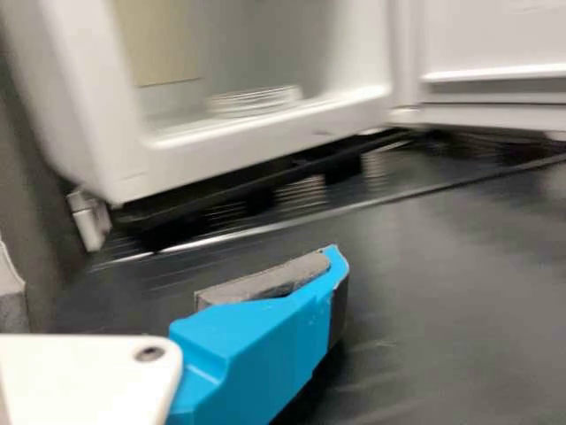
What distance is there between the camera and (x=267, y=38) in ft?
1.815

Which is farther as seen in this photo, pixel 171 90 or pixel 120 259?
pixel 171 90

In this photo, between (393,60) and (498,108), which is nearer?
(498,108)

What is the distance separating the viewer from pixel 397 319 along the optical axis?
0.173 m

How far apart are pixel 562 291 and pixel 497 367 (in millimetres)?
60

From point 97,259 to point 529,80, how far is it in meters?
0.342

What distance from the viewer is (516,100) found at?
30.8 centimetres

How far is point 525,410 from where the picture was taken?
0.121 m

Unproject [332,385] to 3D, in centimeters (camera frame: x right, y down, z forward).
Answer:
(1.9, 6.3, 14.3)

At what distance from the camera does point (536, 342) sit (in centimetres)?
14.7

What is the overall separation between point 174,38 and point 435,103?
13.79 inches

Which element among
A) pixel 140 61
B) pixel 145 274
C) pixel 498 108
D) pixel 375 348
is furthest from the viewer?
pixel 140 61

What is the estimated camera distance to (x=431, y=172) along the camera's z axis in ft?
1.182

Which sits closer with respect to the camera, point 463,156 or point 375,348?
point 375,348

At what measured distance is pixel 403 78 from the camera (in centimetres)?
40.9

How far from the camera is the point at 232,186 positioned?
0.326 metres

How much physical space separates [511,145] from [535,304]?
0.920 ft

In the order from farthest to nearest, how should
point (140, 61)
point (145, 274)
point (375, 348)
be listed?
point (140, 61) > point (145, 274) > point (375, 348)

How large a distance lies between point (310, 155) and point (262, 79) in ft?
0.887

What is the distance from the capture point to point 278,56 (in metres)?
0.545

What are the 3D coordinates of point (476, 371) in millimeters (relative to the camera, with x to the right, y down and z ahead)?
(68, 56, 139)

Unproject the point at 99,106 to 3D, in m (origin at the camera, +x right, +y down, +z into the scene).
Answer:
(-0.115, -0.065, 0.254)

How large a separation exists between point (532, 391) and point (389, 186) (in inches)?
9.03
